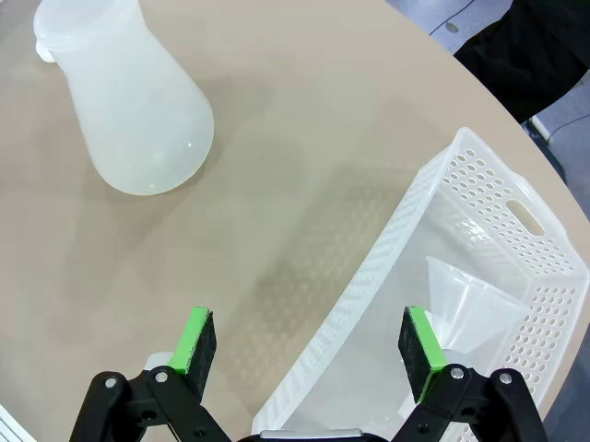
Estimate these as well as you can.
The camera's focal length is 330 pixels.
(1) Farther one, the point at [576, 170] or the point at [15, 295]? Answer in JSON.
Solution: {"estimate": "point at [576, 170]"}
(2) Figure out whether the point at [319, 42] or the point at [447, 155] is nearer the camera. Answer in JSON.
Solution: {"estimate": "point at [447, 155]"}
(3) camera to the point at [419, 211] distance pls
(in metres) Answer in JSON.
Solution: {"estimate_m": 0.211}
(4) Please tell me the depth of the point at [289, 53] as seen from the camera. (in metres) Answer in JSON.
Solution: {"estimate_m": 0.286}
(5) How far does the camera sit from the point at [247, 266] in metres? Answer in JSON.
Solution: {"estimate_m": 0.256}
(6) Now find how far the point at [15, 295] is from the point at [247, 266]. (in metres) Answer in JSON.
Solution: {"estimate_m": 0.217}
